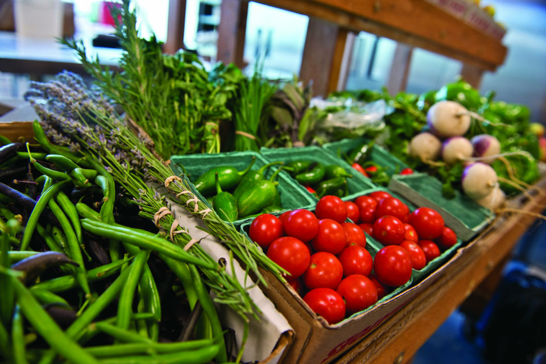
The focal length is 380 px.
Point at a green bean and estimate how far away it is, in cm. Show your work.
Position in the image: (144, 241)
Endpoints: (81, 220), (218, 266)
Span in the image = sqrt((218 - 81)^2 + (266 - 220)^2) = 145 px
Real span: about 11.0 cm
Depth = focal length * real span / span in the image = 380 * 11.0 / 145 = 28.8 cm
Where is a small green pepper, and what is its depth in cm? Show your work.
Position in the image: (223, 177)
Endpoints: (195, 187), (255, 160)
Span in the image = sqrt((255 - 195)^2 + (187 - 160)^2) = 66 px
Real span: about 7.3 cm
Depth = focal length * real span / span in the image = 380 * 7.3 / 66 = 42.0 cm
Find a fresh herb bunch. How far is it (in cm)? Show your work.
Position in the image: (136, 172)
Endpoints: (32, 83), (257, 309)
Span in the image = sqrt((257 - 32)^2 + (309 - 83)^2) = 319 px
Real span: about 32.7 cm
Depth = focal length * real span / span in the image = 380 * 32.7 / 319 = 39.0 cm
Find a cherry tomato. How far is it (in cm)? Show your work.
Position in the image: (326, 304)
Endpoints: (307, 292), (344, 316)
Span in the image = sqrt((344 - 307)^2 + (316 - 292)^2) = 44 px
Real span: about 3.6 cm
Depth = focal length * real span / span in the image = 380 * 3.6 / 44 = 31.1 cm
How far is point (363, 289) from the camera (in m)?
0.326
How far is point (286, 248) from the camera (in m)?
0.325
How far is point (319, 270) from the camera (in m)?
0.337
